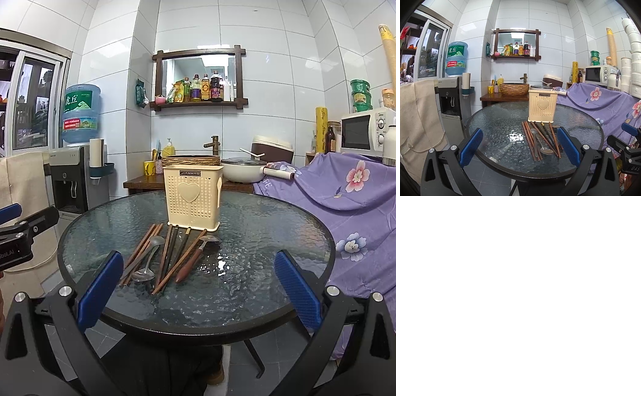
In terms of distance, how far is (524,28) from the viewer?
3.984ft

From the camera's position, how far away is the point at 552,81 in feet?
3.934

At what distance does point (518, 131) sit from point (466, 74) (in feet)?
2.568

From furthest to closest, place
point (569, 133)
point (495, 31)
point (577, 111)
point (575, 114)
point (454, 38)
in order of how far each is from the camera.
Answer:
point (495, 31) > point (454, 38) > point (577, 111) > point (575, 114) > point (569, 133)

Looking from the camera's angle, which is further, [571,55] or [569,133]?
[571,55]

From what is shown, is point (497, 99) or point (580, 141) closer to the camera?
point (580, 141)

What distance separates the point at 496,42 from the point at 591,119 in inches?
62.23

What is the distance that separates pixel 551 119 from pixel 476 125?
1.215ft

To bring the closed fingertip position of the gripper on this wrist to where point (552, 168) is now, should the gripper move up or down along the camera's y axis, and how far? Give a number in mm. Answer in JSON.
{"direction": "down", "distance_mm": 141}

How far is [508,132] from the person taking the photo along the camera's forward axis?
1.192 ft

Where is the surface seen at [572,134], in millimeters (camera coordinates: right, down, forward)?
(224, 142, 339)

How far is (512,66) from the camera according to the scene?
1379mm

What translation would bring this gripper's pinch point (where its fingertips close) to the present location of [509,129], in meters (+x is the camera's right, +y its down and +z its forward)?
(-0.049, 0.087, 0.257)

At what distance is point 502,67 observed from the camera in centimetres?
137.7

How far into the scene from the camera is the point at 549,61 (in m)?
1.372

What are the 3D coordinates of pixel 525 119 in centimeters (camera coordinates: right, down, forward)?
(2.8, 9.7, 49.2)

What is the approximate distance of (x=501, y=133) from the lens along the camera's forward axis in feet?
1.164

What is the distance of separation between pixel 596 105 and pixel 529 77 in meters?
1.048

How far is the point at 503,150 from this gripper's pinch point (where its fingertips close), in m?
0.184

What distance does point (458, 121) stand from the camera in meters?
0.824

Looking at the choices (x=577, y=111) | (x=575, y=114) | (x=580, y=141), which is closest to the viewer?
(x=580, y=141)

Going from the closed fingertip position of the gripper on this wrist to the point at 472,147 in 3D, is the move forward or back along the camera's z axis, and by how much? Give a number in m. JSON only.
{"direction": "back", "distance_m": 0.049}

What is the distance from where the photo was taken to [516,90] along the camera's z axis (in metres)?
1.040

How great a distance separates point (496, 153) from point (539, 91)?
0.315 metres

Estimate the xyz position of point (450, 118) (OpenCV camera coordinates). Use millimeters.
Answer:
(-795, 186, 811)

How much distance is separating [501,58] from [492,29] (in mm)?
539

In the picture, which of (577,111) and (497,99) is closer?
(577,111)
